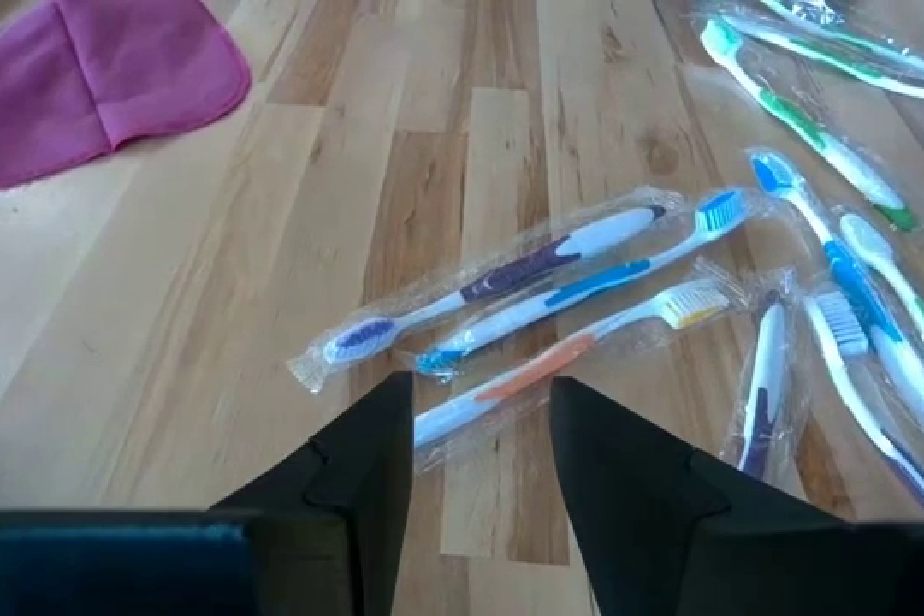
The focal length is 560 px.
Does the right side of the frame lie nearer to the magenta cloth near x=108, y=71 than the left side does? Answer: no
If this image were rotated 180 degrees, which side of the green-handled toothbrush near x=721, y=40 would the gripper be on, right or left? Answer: right
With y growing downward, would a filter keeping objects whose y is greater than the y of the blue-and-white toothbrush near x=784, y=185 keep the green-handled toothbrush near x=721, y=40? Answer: no
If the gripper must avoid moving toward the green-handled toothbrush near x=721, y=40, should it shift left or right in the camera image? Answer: left
